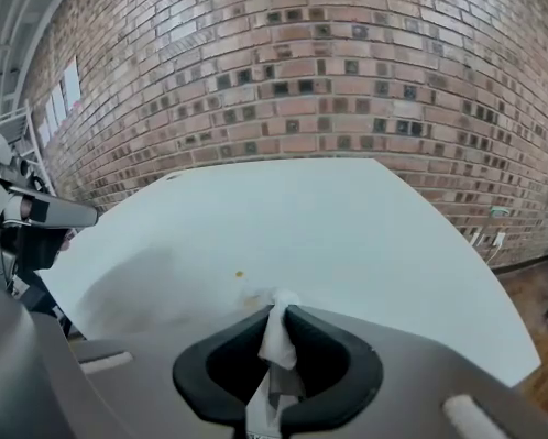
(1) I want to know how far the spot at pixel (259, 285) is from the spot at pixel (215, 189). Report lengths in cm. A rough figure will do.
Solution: 29 centimeters
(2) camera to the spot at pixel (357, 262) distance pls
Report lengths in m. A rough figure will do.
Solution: 0.15 meters
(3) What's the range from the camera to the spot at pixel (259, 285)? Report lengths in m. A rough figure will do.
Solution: 0.14 meters
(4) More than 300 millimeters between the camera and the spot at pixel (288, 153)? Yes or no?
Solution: yes
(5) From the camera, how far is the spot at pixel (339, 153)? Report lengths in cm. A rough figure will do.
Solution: 52 centimeters
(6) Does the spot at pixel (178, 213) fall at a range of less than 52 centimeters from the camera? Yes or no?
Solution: yes
